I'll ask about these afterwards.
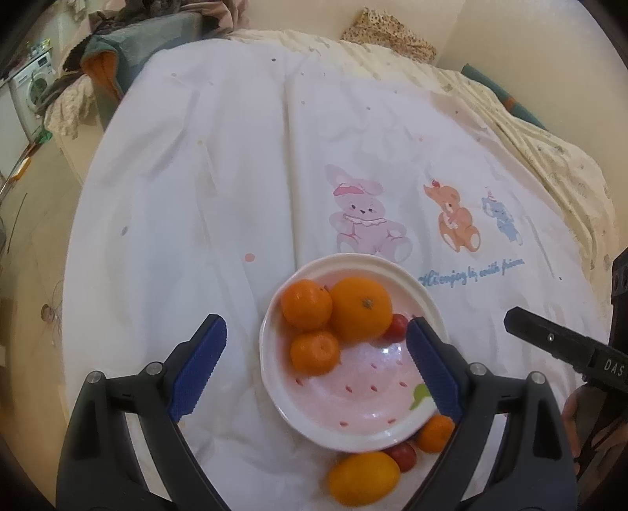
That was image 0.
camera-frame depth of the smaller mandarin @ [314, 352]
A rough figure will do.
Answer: 0.19 m
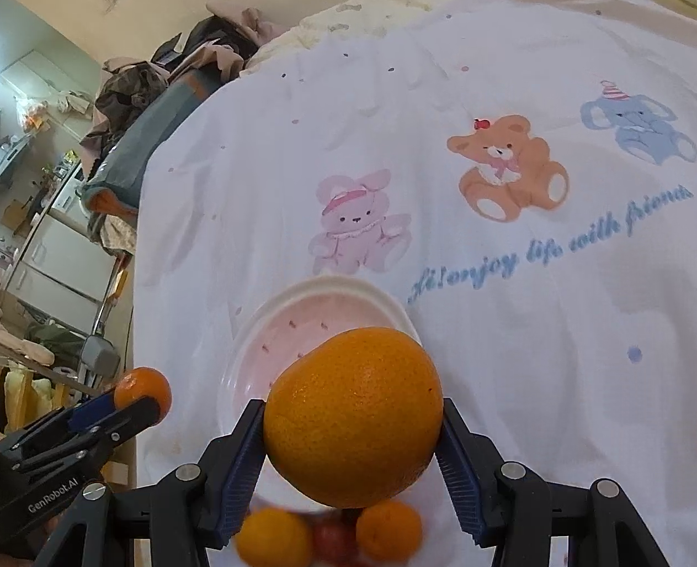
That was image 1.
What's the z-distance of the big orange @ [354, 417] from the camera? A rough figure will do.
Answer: 0.08 m
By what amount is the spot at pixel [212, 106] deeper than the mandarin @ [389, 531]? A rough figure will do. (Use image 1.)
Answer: 0.45 m
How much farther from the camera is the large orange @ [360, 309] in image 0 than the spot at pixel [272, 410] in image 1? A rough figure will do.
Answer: 0.10 m
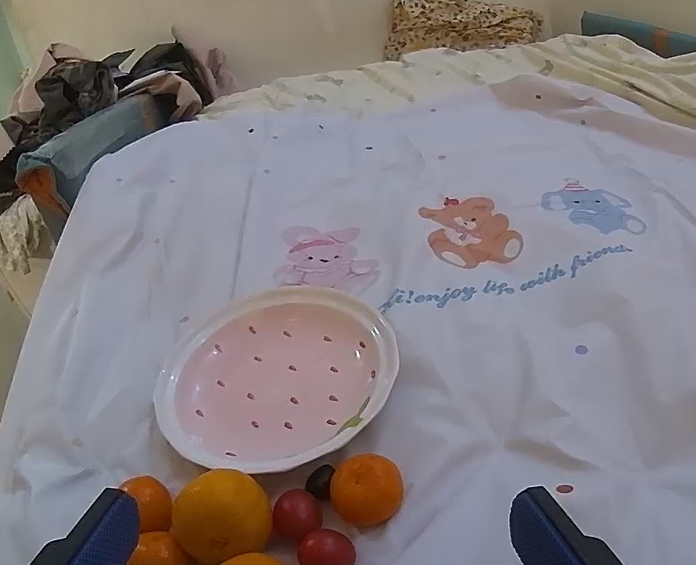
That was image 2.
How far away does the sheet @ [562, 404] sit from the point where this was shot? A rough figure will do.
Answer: 0.28 m
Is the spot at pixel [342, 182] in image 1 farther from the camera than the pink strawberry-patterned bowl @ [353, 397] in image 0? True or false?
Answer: true
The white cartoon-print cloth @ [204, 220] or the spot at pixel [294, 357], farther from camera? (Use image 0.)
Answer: the white cartoon-print cloth @ [204, 220]
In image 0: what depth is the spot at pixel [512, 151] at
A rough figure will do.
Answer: 0.58 m
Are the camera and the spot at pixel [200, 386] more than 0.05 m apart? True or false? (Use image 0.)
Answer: true
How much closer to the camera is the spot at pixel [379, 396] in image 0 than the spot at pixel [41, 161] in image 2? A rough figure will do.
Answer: 0.31 m
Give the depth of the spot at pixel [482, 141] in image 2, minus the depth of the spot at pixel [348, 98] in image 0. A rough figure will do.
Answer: 0.22 m
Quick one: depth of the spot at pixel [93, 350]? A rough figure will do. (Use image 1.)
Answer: 1.54 m
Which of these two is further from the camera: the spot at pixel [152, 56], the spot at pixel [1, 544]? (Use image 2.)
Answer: the spot at pixel [152, 56]
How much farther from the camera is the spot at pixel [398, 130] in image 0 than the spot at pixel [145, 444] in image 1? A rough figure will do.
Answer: 0.12 m
